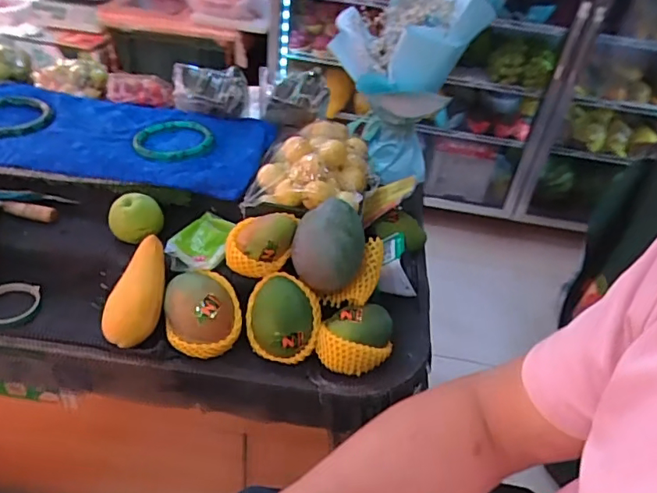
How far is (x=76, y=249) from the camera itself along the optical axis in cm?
89.9

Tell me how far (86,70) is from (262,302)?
0.747m

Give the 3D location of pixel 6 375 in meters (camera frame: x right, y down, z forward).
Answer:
(-0.512, 0.205, 0.825)

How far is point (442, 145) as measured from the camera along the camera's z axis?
2299mm

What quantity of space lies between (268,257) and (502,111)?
188.2 centimetres

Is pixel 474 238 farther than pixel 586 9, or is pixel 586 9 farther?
pixel 474 238

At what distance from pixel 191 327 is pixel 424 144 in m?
1.753

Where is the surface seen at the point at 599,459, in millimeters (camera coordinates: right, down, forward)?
(138, 108, 263)

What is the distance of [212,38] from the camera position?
2236 millimetres

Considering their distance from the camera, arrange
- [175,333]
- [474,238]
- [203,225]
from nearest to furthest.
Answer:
[175,333] < [203,225] < [474,238]

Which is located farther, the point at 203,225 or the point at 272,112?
the point at 272,112

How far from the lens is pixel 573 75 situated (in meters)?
2.009

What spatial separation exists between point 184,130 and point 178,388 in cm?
53.5

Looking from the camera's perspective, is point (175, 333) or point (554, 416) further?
point (175, 333)

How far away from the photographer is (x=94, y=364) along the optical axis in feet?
2.589

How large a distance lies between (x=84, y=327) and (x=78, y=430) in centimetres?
42.0

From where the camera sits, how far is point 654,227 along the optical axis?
1430mm

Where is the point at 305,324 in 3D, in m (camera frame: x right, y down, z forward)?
(-0.035, 0.121, 0.798)

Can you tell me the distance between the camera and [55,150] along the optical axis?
970 mm

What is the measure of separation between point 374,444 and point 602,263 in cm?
138.7

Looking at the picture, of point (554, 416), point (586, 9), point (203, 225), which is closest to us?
point (554, 416)

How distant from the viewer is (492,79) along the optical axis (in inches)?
83.81

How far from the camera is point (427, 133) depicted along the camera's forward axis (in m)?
2.293
